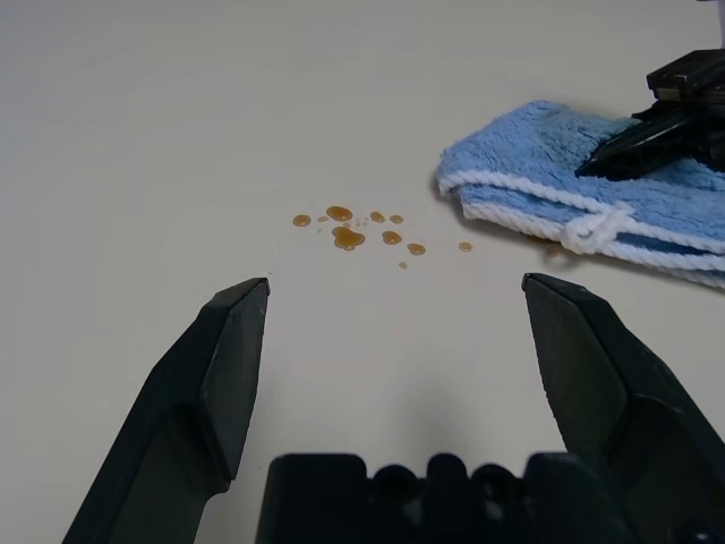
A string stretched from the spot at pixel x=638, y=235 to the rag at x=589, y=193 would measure 0.037 meters.
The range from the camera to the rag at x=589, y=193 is 0.266 meters.
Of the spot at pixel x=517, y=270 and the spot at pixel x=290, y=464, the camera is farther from the spot at pixel x=517, y=270.
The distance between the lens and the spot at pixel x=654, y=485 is 0.077 meters.
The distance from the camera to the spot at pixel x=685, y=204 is 0.261 meters.
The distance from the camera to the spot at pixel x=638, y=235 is 0.260 meters.
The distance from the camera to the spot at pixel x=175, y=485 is 0.076 meters.
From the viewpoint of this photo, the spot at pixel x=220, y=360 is 0.090 meters away.
